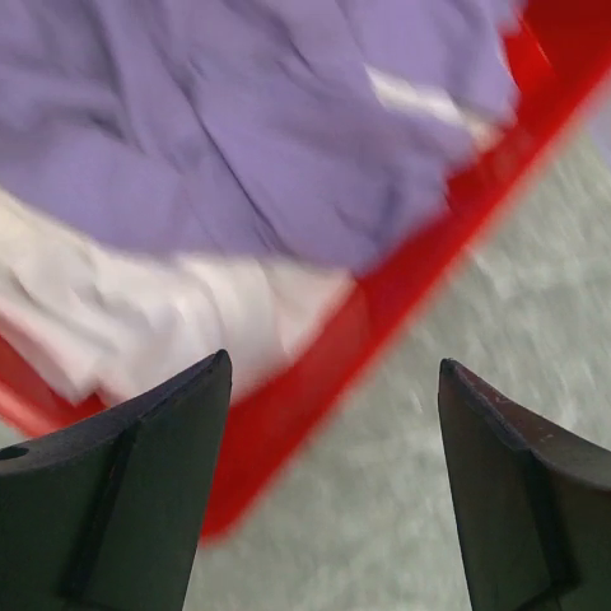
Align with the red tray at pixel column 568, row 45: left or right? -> right
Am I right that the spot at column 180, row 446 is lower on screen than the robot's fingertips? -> yes
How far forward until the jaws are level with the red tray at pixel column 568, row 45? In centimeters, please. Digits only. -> 30.1
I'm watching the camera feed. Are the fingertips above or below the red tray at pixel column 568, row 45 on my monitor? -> below
